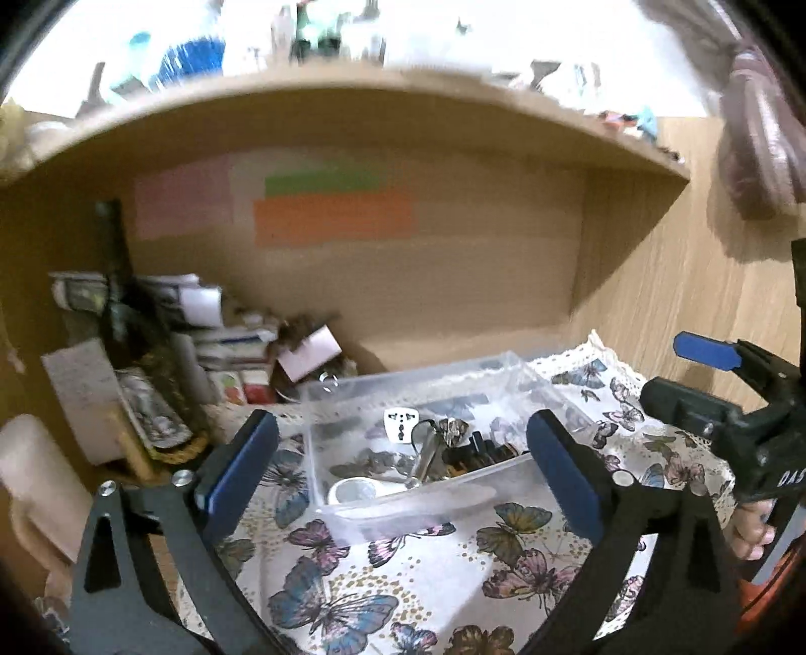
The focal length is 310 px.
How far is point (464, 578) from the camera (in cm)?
18.2
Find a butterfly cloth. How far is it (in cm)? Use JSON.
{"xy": [504, 570], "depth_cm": 18.5}
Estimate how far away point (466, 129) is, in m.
0.25
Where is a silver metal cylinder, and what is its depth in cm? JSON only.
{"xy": [428, 456], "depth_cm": 28.7}
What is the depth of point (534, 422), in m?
0.10
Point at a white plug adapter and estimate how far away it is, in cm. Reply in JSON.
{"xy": [402, 424], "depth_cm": 31.3}
